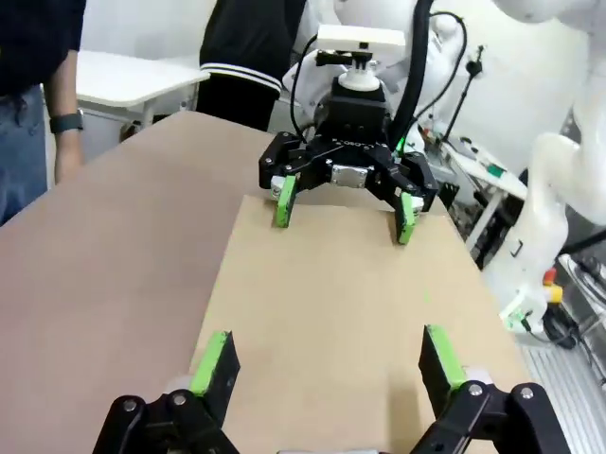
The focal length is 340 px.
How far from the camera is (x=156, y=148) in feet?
1.596

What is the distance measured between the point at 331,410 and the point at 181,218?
290 mm

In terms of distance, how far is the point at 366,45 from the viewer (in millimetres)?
276

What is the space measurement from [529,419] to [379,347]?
104 millimetres

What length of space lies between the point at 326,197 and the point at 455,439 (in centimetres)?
46.8

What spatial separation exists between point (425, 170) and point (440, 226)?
0.051 meters

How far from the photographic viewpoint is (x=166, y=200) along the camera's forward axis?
382mm

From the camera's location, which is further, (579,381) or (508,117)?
(508,117)

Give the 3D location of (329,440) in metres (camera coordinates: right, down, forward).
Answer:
(0.011, 0.088, 0.127)

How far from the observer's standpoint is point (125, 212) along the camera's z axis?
1.121 ft

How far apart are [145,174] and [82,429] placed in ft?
1.104

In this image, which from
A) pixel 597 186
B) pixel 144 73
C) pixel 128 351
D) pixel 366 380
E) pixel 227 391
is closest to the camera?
pixel 227 391

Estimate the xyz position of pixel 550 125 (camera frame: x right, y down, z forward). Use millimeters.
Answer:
(2564, -1112, 2788)

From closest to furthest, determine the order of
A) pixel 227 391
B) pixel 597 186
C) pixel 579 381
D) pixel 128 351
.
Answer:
pixel 227 391 < pixel 128 351 < pixel 597 186 < pixel 579 381

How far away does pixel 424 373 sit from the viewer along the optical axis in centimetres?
12.8

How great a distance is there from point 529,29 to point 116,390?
369.2 cm

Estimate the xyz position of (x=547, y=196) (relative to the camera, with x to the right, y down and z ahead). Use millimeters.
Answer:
(444, -66, 511)

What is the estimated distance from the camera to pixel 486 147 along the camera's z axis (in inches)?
118.01

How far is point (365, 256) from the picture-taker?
0.233 m

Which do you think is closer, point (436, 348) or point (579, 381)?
point (436, 348)

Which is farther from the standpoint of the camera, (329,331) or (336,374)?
(329,331)

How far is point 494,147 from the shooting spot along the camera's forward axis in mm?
2992

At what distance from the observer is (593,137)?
0.383 metres
